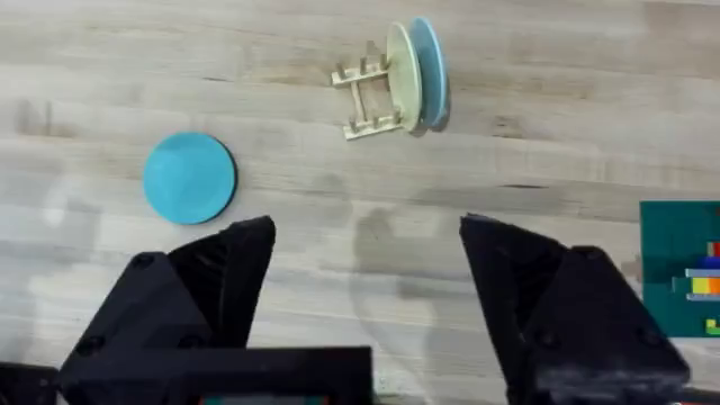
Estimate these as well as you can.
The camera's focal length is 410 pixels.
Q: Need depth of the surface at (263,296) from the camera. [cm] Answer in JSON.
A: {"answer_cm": 50.7}
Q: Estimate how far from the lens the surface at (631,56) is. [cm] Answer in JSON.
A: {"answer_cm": 50.1}
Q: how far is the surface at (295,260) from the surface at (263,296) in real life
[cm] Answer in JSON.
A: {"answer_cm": 5.9}
